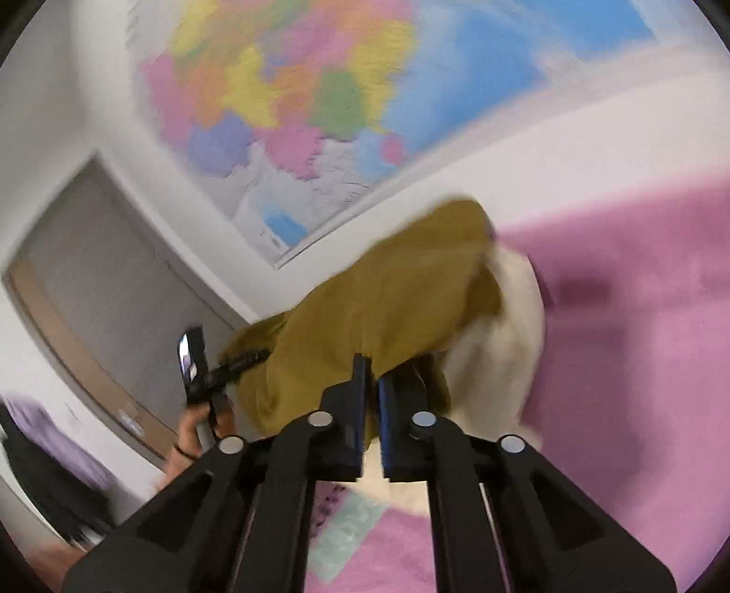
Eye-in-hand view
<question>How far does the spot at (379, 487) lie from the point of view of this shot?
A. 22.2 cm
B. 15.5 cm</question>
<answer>B. 15.5 cm</answer>
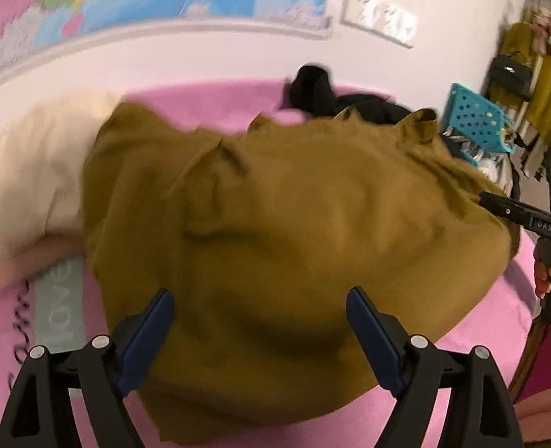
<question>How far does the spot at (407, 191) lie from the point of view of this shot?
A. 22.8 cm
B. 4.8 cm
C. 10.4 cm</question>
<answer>A. 22.8 cm</answer>
